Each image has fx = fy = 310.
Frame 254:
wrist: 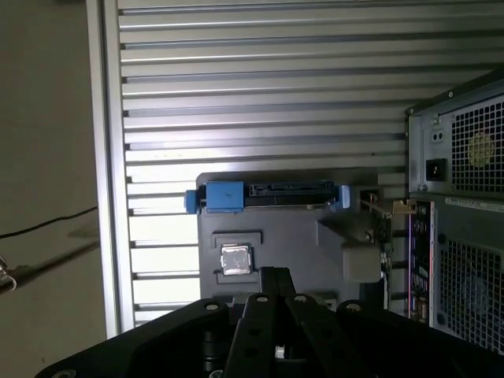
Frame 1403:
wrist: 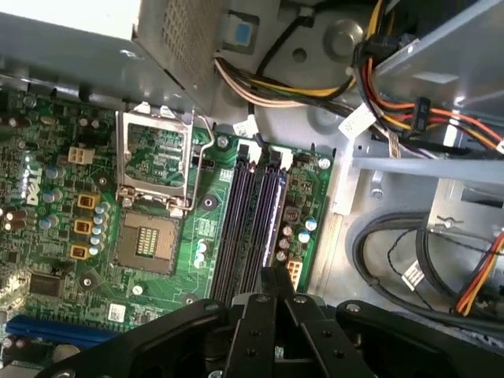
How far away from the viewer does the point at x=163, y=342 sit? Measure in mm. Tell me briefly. It's about 90 mm away.
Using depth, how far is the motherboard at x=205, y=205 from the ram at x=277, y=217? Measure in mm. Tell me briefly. I'd say 51 mm.
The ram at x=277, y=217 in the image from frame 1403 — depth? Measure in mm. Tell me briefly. The ram at x=277, y=217 in the image from frame 1403 sits about 212 mm away.
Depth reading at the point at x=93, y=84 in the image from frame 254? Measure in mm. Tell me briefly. Roughly 368 mm from the viewpoint.
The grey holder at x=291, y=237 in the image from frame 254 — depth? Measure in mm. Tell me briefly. Estimated at 371 mm.
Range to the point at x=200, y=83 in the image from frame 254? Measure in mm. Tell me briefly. Looks like 369 mm.
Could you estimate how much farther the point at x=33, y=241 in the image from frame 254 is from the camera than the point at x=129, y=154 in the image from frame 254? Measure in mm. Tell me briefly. Close to 815 mm.
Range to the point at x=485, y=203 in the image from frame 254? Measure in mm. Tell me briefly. It's roughly 248 mm from the lens.
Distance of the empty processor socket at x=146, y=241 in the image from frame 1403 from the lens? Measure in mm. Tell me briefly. Depth: 222 mm.
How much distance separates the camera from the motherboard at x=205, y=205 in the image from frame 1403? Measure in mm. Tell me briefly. Close to 220 mm.
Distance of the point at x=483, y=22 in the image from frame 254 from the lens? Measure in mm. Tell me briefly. I'd say 367 mm.
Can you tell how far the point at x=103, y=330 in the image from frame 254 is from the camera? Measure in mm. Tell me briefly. The depth is 1196 mm.
